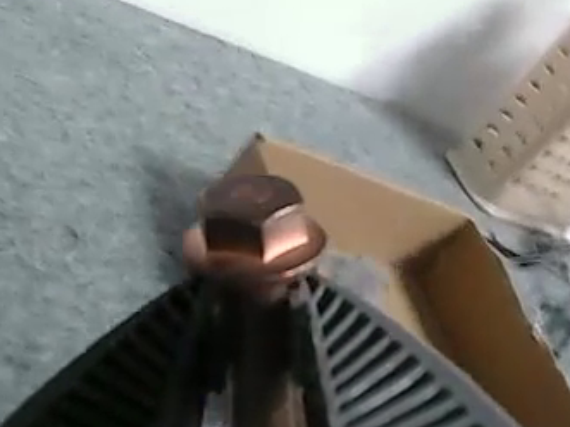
**Question:** the surface at <359, 266> or the surface at <188, 28> nearer to camera
**Answer:** Going with the surface at <359, 266>.

**Question:** the surface at <264, 162> or the surface at <248, 309> nearer to camera
**Answer:** Going with the surface at <248, 309>.

**Question:** the surface at <164, 288> or the surface at <281, 111> nearer to camera
**Answer:** Going with the surface at <164, 288>.

**Question:** Under 300 millimeters from the camera, the surface at <520, 83>?
**Answer:** Nope.

**Question:** Give me the direct distance from the surface at <188, 28> to the surface at <164, 288>. (Unit: mm)
**Answer:** My estimate is 246 millimeters.

